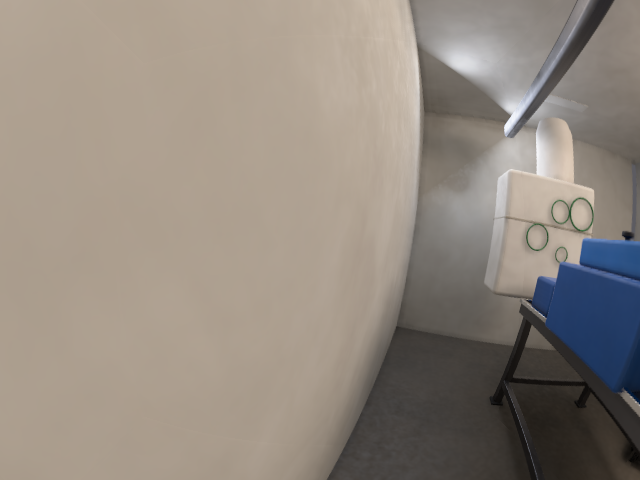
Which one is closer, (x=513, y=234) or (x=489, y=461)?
(x=489, y=461)

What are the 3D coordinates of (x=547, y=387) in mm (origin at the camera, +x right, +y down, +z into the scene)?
(2174, 1410, 1525)

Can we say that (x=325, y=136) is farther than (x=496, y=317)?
No

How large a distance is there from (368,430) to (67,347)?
1.730m

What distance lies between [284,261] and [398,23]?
3.550 ft

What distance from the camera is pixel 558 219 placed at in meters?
1.436

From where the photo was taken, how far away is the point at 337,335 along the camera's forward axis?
527 millimetres

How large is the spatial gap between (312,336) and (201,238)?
28.0cm

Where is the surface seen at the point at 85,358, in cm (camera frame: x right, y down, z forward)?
(-12.4, 6.3, 8.8)

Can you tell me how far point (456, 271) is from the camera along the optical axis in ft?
9.278

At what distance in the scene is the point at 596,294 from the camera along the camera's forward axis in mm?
605

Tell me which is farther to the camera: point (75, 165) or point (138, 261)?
point (138, 261)

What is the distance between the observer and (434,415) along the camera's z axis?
1434mm

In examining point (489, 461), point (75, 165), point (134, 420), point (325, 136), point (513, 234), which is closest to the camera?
point (75, 165)

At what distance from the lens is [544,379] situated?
133.5 cm

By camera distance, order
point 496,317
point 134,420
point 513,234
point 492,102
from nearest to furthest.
point 134,420, point 513,234, point 492,102, point 496,317

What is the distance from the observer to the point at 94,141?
0.278 ft

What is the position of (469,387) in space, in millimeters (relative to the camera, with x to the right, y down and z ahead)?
(1294, 1276, 1749)

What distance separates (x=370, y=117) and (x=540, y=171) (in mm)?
2117

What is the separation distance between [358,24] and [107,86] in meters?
0.472

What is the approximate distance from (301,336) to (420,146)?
103.21 inches

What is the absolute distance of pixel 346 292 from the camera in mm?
532

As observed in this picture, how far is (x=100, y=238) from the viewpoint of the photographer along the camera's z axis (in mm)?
98
